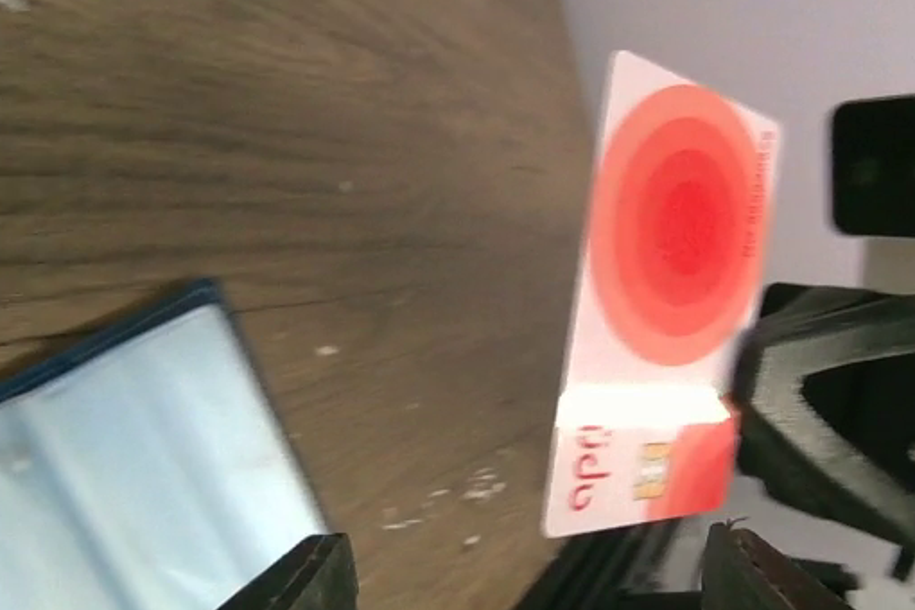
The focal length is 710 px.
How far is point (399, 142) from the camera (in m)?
0.362
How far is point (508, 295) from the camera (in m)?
0.447
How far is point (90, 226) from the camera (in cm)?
19.7
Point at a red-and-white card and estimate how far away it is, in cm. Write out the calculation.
Position in the image: (668, 287)
Endpoints: (633, 522), (697, 85)
Apparent size = sqrt((697 - 633)^2 + (522 - 85)^2) = 442 px
True size: about 8.3 cm
Distance = focal length * true size / apparent size = 710 * 8.3 / 442 = 13.3 cm
